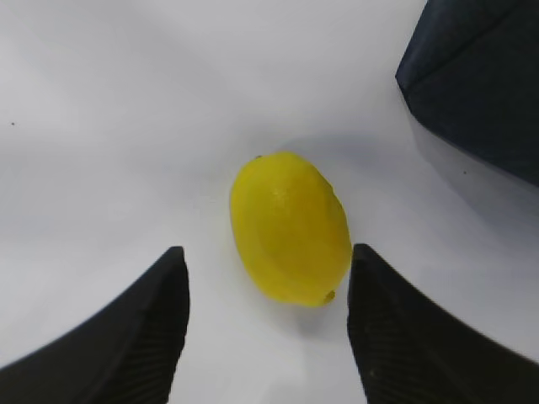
Looking through the camera, the fruit is about seventeen centimetres away.
In this image, the fruit sits on the gripper's right.
